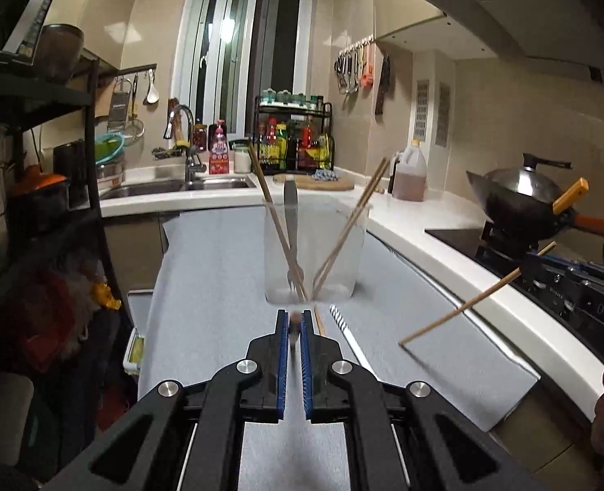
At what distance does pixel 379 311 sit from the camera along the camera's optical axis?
370mm

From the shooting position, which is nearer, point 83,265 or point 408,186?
point 83,265

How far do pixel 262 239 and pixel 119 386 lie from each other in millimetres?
696

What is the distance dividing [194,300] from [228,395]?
1.088ft

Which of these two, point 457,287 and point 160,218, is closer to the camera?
point 457,287

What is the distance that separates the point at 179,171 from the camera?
1.185 m

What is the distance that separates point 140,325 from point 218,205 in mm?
582

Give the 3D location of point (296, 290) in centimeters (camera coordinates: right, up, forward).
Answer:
(-0.8, -6.7, 37.5)

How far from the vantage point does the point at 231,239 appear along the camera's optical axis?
579 millimetres

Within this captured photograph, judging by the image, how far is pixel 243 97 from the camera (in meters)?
1.233

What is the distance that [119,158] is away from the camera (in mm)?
949

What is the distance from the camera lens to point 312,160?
124.6 centimetres

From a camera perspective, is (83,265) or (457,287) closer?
(457,287)

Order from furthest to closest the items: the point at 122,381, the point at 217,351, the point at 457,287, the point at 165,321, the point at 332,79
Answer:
1. the point at 332,79
2. the point at 122,381
3. the point at 457,287
4. the point at 165,321
5. the point at 217,351

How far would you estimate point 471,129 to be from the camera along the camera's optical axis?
815 millimetres

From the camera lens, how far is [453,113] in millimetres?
879

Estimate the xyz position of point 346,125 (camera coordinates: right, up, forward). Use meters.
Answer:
(0.219, 0.590, 1.126)

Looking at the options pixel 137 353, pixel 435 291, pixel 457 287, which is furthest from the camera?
pixel 137 353

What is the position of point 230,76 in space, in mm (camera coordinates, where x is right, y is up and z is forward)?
(-398, 972, 1165)

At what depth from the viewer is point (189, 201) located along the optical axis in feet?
2.443

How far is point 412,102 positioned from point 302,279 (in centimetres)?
104.4

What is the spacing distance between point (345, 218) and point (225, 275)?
0.235m

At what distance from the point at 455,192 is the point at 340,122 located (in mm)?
664
